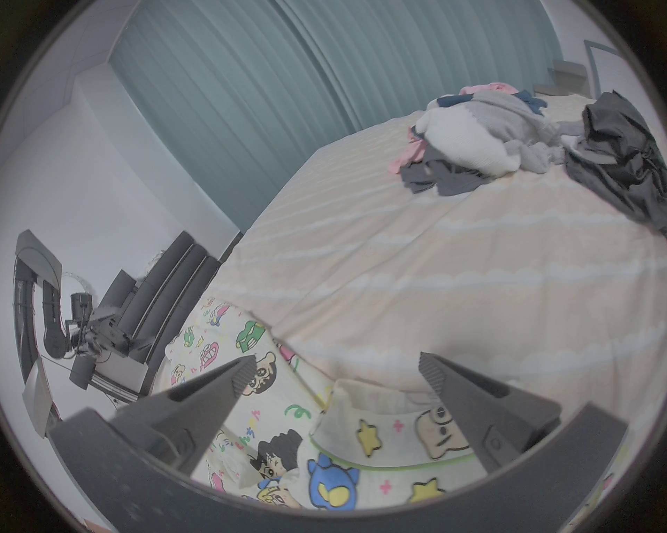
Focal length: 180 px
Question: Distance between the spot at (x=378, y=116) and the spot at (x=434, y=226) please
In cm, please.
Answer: approx. 120.7 centimeters

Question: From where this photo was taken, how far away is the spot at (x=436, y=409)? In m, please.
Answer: approx. 0.094 meters

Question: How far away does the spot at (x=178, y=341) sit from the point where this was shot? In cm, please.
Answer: approx. 28.3 centimeters

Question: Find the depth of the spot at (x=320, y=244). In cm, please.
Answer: approx. 29.3 centimeters

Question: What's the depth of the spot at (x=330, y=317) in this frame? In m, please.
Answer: approx. 0.188 meters

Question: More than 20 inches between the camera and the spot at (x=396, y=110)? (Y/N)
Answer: Y

